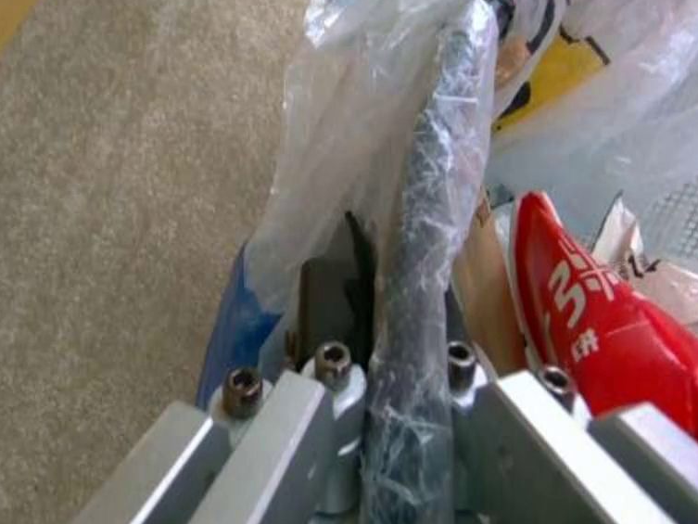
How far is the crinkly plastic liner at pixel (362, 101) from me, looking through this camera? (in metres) 0.127 metres
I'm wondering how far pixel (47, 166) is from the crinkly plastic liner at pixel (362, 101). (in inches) 14.1 inches
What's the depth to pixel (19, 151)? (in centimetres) 36.5 centimetres
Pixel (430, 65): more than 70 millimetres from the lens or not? yes
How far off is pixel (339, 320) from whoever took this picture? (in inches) 4.3 inches
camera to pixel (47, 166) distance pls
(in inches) 14.5 inches
